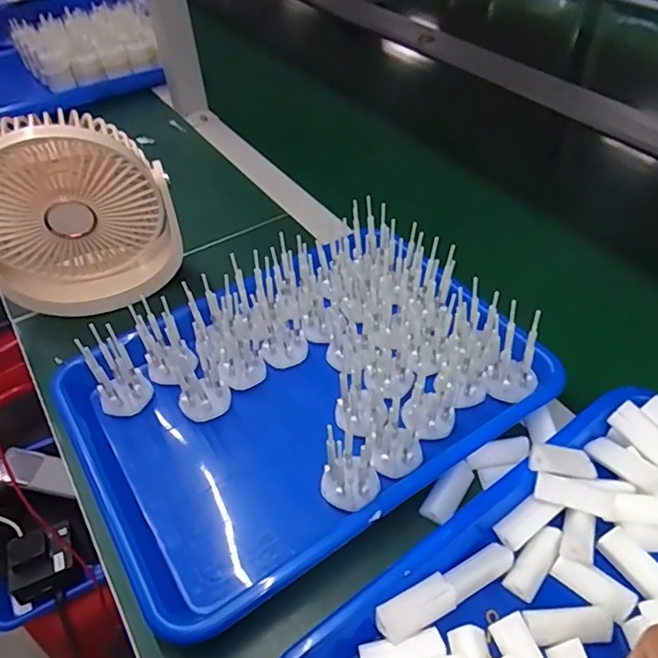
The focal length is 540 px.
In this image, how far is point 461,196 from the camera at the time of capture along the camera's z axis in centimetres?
118.4

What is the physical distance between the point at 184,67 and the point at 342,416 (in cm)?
65.6

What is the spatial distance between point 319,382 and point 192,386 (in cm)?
10.0

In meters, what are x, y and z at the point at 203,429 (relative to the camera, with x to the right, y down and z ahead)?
(-0.096, 0.078, 0.414)

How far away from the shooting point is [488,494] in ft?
1.108

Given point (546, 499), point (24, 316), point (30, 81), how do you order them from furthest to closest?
point (30, 81), point (24, 316), point (546, 499)

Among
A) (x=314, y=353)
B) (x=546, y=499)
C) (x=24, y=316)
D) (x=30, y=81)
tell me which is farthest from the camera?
(x=30, y=81)

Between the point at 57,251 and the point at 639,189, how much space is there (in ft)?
3.694

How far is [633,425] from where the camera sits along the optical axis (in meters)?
0.368

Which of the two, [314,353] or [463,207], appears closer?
[314,353]

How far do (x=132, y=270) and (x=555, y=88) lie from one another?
0.933m

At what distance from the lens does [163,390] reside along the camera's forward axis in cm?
43.7

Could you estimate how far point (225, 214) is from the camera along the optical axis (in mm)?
598

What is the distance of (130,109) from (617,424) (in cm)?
74.8

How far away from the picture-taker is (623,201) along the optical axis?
45.22 inches

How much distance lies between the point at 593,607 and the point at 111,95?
87.6 centimetres

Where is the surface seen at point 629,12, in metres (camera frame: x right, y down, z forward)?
(0.626, -0.658, 1.141)

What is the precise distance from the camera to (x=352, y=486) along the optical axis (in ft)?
1.191

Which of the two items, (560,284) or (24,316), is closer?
(24,316)

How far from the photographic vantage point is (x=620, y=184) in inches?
45.57

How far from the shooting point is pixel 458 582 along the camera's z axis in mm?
312

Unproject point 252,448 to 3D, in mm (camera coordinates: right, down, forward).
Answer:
(-58, 90, 404)

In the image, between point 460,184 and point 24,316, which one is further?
point 460,184
